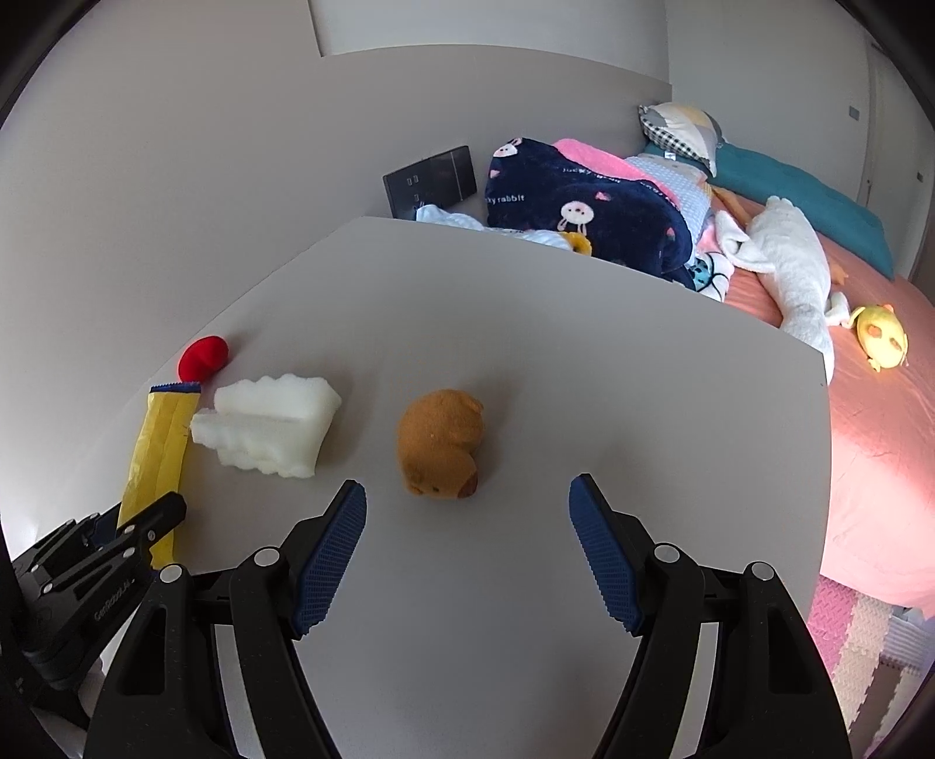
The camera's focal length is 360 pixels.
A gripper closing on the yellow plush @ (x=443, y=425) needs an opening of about 1.3 in.
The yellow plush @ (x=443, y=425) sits 5.5 in from the camera.
